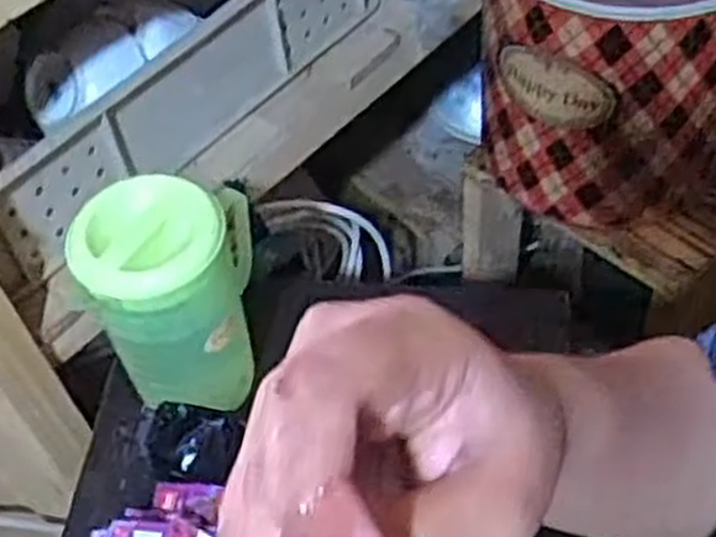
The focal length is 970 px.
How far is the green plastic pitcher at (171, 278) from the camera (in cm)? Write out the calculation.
Edges: (156, 174), (156, 408)
Real span ≈ 17.9 cm
Apparent span = 408 - 174 = 234 px
Depth = focal length · real span / apparent span = 970 · 17.9 / 234 = 74.2 cm
